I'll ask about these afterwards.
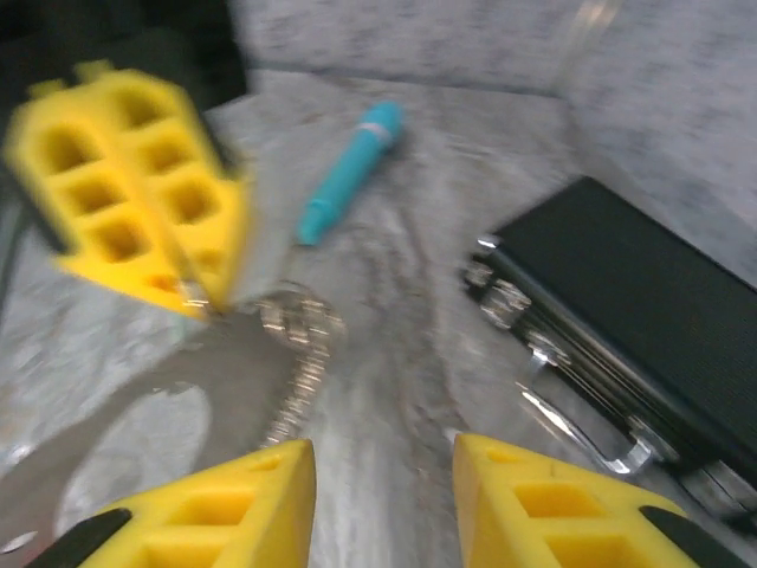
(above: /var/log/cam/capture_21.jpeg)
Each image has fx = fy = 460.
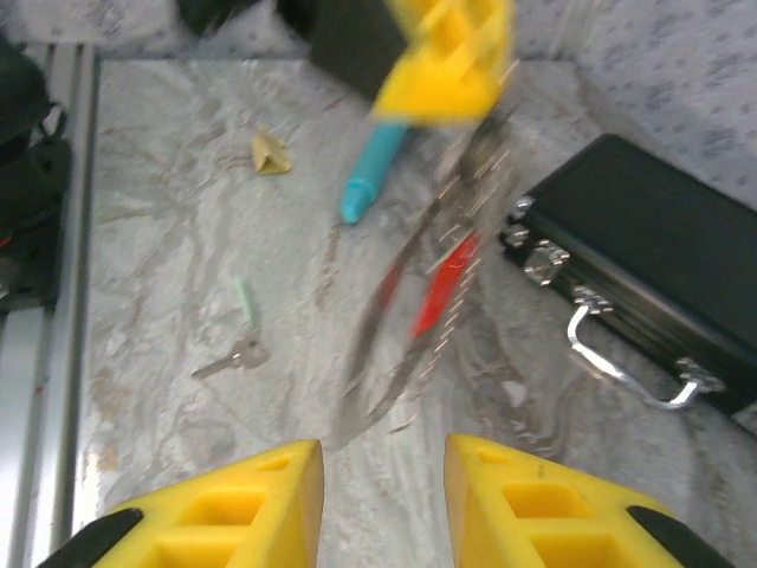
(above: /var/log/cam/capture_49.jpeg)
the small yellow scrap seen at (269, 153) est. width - 3.5 cm.
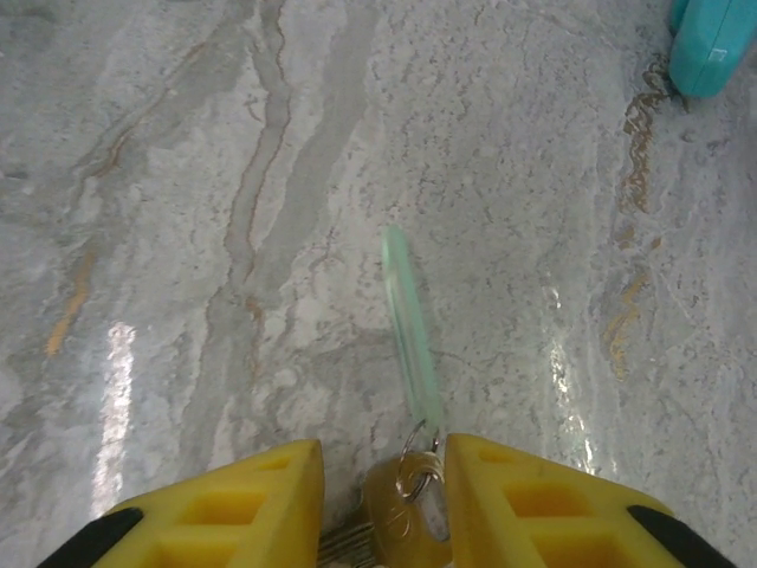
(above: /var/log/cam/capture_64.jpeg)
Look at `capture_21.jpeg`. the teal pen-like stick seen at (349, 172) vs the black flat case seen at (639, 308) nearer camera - The black flat case.
